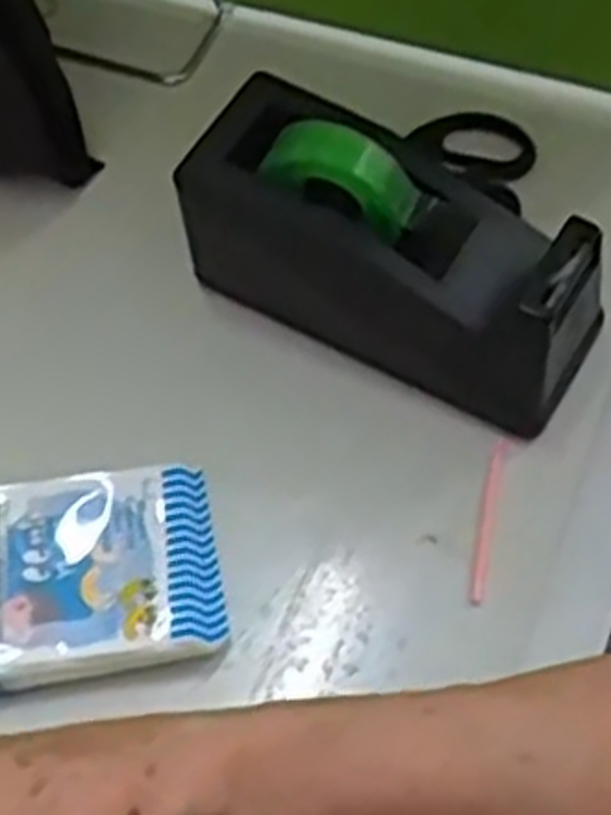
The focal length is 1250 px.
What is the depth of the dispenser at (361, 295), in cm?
45.8
